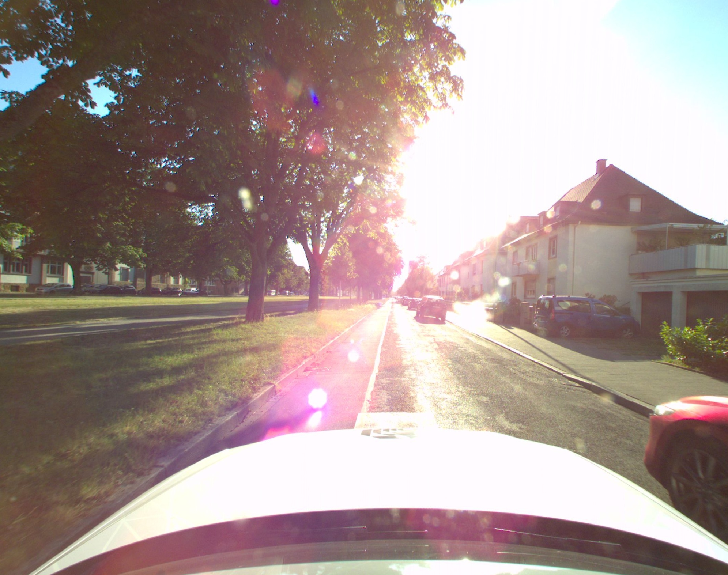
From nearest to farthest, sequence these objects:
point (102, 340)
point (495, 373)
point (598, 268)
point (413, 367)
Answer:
point (495, 373)
point (413, 367)
point (102, 340)
point (598, 268)

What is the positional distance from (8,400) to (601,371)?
414 inches

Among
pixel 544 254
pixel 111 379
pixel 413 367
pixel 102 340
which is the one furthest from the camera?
pixel 544 254

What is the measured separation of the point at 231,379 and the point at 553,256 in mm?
25698

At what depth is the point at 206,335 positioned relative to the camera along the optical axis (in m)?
10.6

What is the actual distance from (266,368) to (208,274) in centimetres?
1715

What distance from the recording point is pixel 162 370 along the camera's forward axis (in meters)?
6.20

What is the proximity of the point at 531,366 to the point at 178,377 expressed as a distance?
803 centimetres

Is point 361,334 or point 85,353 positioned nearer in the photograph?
point 85,353

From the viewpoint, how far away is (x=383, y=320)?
2369cm

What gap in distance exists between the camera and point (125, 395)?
473cm

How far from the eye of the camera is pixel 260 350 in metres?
8.36

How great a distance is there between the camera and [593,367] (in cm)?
867

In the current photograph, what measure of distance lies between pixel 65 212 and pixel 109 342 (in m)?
3.54

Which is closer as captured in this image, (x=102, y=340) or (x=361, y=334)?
(x=102, y=340)

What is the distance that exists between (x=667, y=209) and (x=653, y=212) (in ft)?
4.05

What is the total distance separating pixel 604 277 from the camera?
23.0m

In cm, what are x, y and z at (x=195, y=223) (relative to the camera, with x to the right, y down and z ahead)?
(-756, -287, 1671)

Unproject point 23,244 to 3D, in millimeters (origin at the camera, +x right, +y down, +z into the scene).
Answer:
(-39839, -4957, 44607)

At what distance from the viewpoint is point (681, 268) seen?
18622 millimetres

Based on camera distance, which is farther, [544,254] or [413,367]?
[544,254]

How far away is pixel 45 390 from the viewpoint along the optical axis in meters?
4.67

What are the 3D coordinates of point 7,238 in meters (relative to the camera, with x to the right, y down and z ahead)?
(-28.62, -3.83, 30.63)
